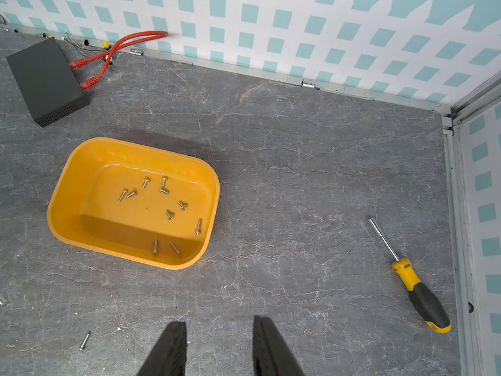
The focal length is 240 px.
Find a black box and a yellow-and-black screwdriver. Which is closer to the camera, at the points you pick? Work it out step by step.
Black box: pixel (54, 97), depth: about 44.9 cm
Yellow-and-black screwdriver: pixel (425, 301), depth: about 36.3 cm
Comparison: 36.3 < 44.9
Answer: yellow-and-black screwdriver
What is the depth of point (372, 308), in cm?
38.5
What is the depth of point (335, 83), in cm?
53.1
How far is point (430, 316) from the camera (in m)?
0.359
